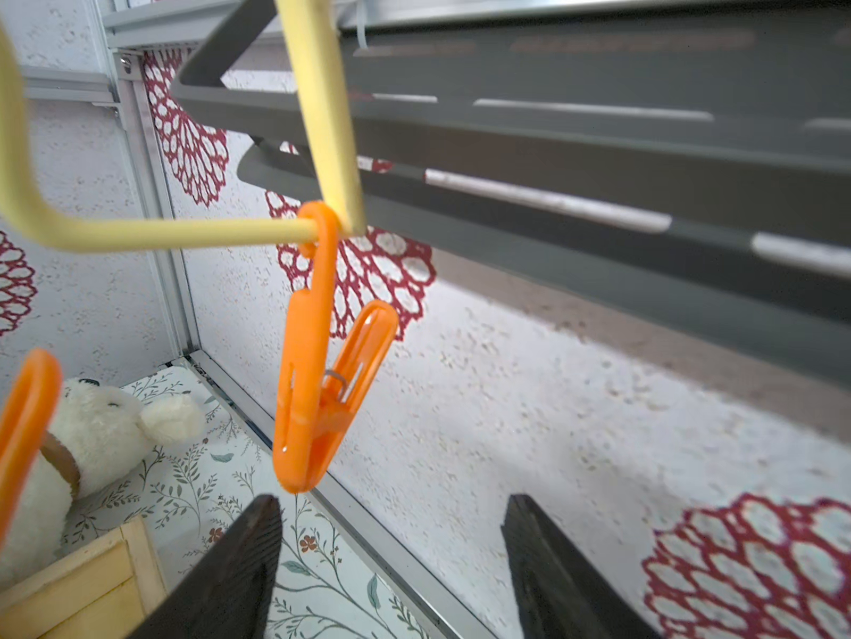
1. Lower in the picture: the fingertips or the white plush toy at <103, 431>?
the fingertips
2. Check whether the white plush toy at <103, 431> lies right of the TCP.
no
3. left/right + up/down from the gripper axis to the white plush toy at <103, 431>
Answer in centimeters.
30.2 centimeters left, then 18.0 centimeters down
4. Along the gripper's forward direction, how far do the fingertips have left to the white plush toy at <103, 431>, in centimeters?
about 21.5 centimeters
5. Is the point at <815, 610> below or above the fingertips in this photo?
below
